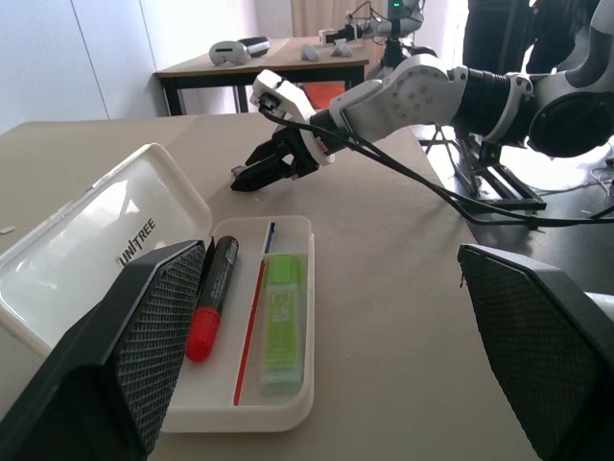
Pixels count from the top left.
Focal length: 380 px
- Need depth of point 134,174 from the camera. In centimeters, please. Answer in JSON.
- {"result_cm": 28.8}
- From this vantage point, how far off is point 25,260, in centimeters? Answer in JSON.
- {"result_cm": 19.3}
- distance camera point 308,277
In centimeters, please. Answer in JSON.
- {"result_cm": 29.2}
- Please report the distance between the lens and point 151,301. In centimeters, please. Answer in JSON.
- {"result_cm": 7.0}
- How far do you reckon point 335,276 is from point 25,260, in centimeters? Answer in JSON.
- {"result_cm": 20.7}
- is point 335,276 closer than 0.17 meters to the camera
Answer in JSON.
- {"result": false}
